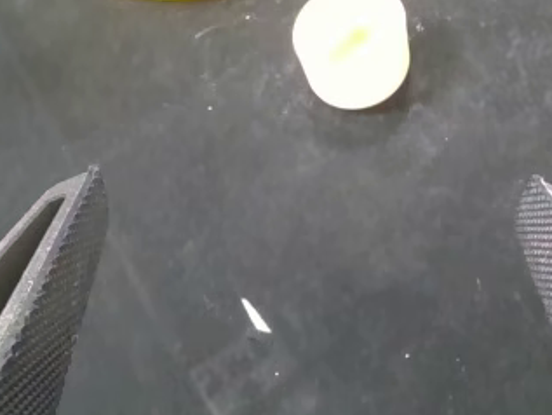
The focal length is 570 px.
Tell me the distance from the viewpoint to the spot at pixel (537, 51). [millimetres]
It's 286 millimetres away.
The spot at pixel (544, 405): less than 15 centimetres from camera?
Nope.
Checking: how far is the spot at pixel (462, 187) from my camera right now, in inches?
Around 11 inches.
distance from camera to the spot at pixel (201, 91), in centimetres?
That's 34 centimetres.
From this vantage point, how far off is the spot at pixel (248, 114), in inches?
The spot at pixel (248, 114) sits about 13 inches away.
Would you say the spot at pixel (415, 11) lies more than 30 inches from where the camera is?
Nope.
